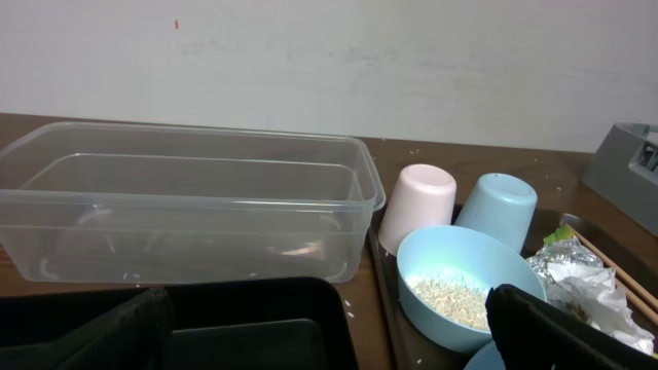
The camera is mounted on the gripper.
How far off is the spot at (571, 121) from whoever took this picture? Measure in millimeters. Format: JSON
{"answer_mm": 625}
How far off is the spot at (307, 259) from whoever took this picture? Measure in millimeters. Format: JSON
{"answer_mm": 292}
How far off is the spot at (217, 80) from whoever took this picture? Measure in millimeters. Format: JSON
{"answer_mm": 540}
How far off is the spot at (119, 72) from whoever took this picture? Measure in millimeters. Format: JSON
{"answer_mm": 522}
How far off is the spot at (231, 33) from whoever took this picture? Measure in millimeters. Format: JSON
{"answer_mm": 506}
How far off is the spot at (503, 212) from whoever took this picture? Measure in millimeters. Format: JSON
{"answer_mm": 319}
